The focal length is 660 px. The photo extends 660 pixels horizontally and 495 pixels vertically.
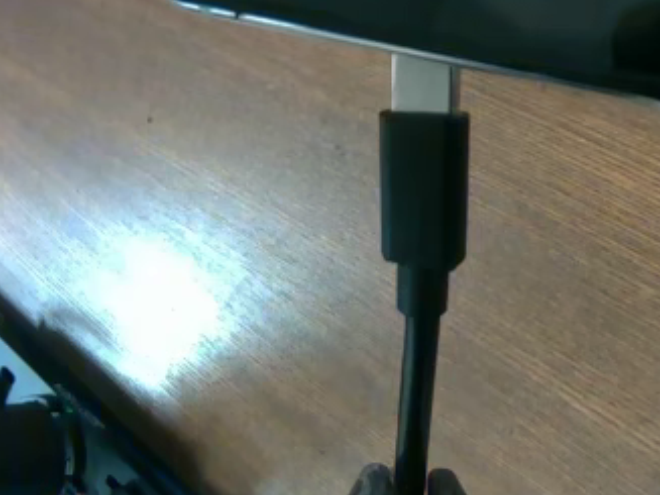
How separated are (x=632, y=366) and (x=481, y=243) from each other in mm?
86

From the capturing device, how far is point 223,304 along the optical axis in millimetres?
378

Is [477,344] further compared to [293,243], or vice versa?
[293,243]

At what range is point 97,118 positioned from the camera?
454 mm

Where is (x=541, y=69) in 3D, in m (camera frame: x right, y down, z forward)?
(0.020, -0.017, 0.060)

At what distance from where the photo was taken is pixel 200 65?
40.9 cm

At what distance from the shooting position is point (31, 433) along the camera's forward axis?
36.6 cm

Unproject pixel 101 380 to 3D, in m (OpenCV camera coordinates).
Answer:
(-0.138, 0.082, 0.423)

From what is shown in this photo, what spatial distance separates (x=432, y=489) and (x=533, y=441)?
0.704 ft

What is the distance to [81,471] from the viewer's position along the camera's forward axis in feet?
1.231

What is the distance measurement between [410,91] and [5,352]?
411 mm

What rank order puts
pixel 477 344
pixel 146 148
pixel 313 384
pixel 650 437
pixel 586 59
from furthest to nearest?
pixel 146 148
pixel 313 384
pixel 477 344
pixel 650 437
pixel 586 59

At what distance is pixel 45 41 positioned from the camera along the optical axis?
1.621 feet

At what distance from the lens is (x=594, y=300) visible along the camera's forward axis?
268 mm

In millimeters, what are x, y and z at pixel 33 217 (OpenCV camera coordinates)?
(-199, -20, 477)

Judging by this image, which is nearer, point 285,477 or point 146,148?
point 285,477

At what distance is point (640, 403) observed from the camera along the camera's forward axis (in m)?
0.253

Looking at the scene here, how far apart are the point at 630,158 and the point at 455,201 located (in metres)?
0.218

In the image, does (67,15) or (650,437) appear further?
(67,15)

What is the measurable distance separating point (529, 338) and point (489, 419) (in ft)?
0.134

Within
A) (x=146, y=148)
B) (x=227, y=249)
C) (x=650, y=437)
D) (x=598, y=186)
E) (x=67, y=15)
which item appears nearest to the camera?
(x=650, y=437)

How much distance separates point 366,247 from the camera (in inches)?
13.09
